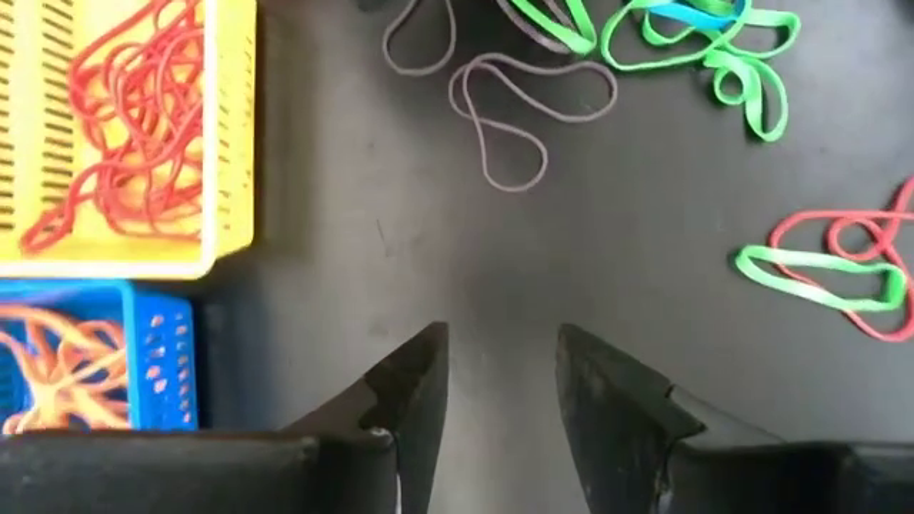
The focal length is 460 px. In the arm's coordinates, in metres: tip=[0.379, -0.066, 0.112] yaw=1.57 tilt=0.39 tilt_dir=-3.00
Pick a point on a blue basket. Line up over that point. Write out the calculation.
Blue basket: pixel (153, 314)
Going straight down, the gripper lands at: (497, 309)
Offset right in the picture ≈ -0.143 m
Offset up in the picture ≈ 0.001 m
Picture right, in the arm's axes = (cos(yaw), sin(yaw)) = (cos(1.57), sin(1.57)) = (0.001, 1.000)
Picture up, in the arm's axes = (-sin(yaw), cos(yaw)) = (-1.000, 0.001)
Move = offset right * picture right + offset up * picture up = -0.143 * (0.001, 1.000) + 0.001 * (-1.000, 0.001) = (-0.001, -0.143) m
New position = tip + move = (0.379, -0.066) + (-0.001, -0.143) = (0.378, -0.209) m
Distance to move = sqrt((-0.001)^2 + (-0.143)^2) = 0.143 m
Lined up already (within 0.02 m)? 0.143 >= 0.02, so no
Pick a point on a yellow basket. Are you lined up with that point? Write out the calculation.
Yellow basket: pixel (49, 27)
Going straight down, the gripper lands at: (497, 309)
Offset right in the picture ≈ -0.210 m
Offset up in the picture ≈ 0.135 m
Picture right, in the arm's axes = (cos(yaw), sin(yaw)) = (cos(1.57), sin(1.57)) = (0.001, 1.000)
Picture up, in the arm's axes = (-sin(yaw), cos(yaw)) = (-1.000, 0.001)
Move = offset right * picture right + offset up * picture up = -0.210 * (0.001, 1.000) + 0.135 * (-1.000, 0.001) = (-0.135, -0.210) m
New position = tip + move = (0.379, -0.066) + (-0.135, -0.210) = (0.244, -0.276) m
Distance to move = sqrt((-0.135)^2 + (-0.210)^2) = 0.250 m
Lined up (within 0.02 m)? 0.250 >= 0.02, so no
